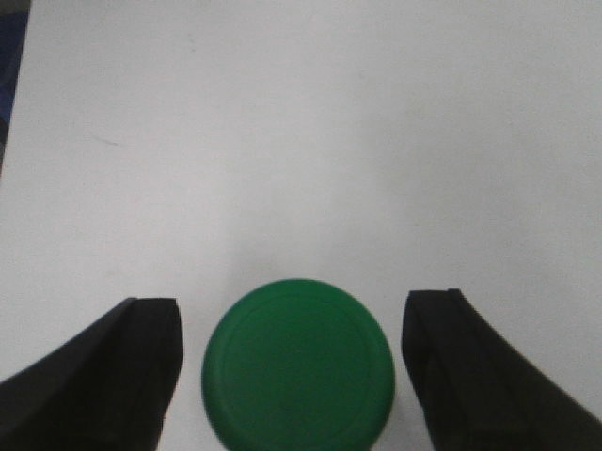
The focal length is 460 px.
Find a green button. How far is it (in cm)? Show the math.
Location: (296, 366)
Edges: (203, 365), (393, 365)
Span in pixels = 393 - 203 = 190 px
Actual span ≈ 4.2 cm
Depth = focal length · actual span / span in pixels = 460 · 4.2 / 190 = 10.2 cm
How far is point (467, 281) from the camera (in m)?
0.181
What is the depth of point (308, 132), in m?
0.221
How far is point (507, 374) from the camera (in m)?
0.078
